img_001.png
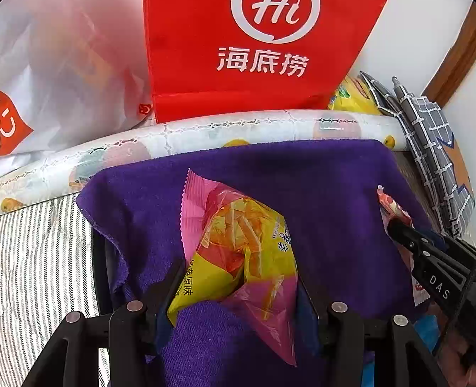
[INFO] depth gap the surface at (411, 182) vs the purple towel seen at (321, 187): 0.060m
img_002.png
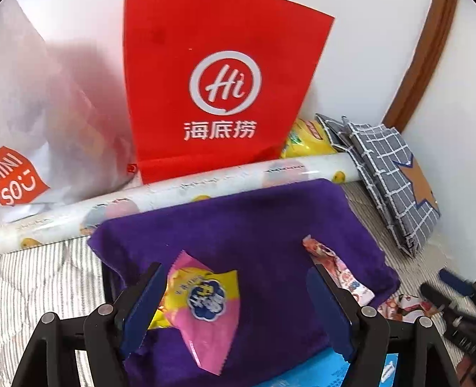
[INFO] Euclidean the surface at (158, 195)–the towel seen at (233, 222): 0.103m
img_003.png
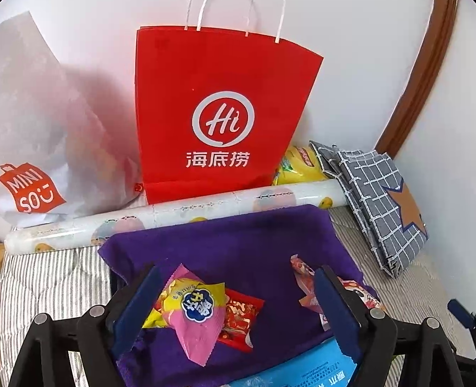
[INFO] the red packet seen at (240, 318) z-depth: 0.221m
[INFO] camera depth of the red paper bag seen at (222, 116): 0.273m
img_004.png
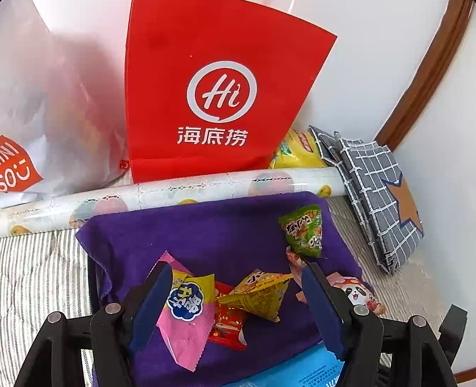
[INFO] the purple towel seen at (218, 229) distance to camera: 0.290m
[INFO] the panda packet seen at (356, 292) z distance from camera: 0.195m
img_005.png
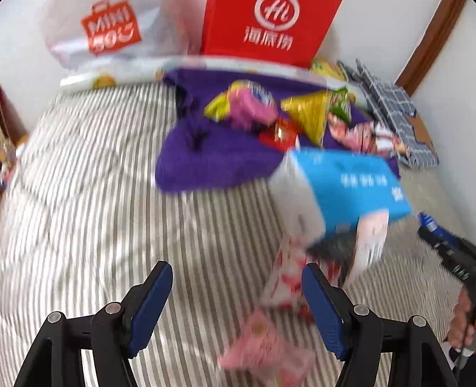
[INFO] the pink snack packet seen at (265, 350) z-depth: 0.123m
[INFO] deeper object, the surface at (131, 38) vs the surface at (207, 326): the surface at (131, 38)
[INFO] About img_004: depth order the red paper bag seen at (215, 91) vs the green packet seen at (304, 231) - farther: the green packet
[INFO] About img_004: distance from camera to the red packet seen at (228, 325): 0.193m
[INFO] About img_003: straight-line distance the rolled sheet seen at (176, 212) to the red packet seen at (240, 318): 0.163m
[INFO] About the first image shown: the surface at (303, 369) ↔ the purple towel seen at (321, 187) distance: 0.177m
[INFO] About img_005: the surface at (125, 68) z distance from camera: 0.274m
